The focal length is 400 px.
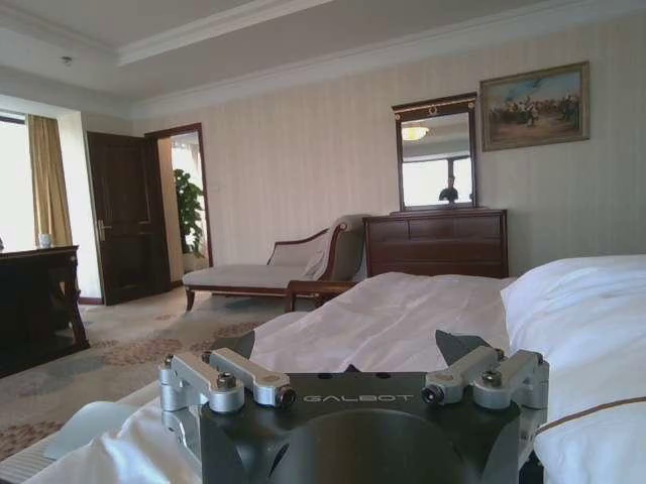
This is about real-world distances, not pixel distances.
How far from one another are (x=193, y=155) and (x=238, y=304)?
6.581 ft

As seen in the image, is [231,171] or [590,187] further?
[231,171]

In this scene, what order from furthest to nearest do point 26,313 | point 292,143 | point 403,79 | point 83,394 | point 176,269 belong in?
point 176,269 > point 292,143 > point 403,79 > point 26,313 > point 83,394

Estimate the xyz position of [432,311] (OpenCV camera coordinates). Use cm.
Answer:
(32.4, 19.0, 118.4)

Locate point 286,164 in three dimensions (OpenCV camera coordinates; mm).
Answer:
(-384, -845, 4088)

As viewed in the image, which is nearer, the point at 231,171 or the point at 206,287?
the point at 206,287

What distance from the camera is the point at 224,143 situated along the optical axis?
4.364 m

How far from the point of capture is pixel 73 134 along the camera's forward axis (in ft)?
13.916

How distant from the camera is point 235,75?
4091mm

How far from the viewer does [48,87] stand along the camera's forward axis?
3.896 meters

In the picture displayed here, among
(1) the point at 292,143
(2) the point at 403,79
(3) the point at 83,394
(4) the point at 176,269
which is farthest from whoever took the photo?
(4) the point at 176,269

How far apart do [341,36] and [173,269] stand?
3.383 metres

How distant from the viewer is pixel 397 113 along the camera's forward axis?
3.511 m

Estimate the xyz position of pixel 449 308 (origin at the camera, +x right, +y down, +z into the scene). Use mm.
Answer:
(378, 183, 1194)

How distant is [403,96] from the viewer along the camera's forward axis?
3.544 m

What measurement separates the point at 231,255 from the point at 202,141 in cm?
132.7

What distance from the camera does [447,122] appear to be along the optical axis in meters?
3.384

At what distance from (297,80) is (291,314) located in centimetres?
281.0

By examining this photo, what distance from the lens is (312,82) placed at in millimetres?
3877

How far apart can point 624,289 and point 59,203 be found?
17.149 ft

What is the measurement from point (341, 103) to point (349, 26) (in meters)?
0.720

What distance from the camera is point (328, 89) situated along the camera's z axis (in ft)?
12.525
